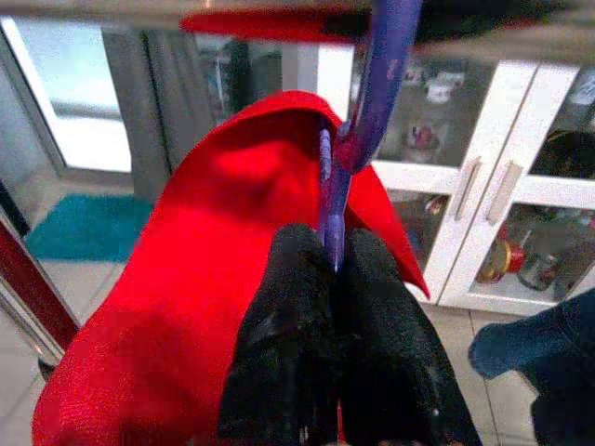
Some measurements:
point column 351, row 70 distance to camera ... 0.662 m
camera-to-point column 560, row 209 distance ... 0.811 m
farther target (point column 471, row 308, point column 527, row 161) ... point column 471, row 308
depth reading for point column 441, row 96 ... 0.692 m
